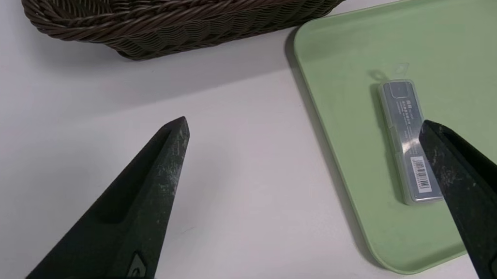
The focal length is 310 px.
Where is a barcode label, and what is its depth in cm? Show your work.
Pixel: (420, 173)
Endpoints: (416, 157), (425, 192)
Size in the image = sqrt((425 - 416)^2 + (192 - 157)^2) = 36 px
Real size: about 3.4 cm
Distance = focal length * real size / size in the image = 310 * 3.4 / 36 = 29.3 cm
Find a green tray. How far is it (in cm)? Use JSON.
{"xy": [483, 36], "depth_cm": 36.3}
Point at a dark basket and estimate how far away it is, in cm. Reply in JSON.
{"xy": [156, 8], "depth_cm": 22.7}
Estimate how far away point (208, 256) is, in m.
0.27
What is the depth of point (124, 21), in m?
0.22
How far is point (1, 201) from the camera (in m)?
0.27
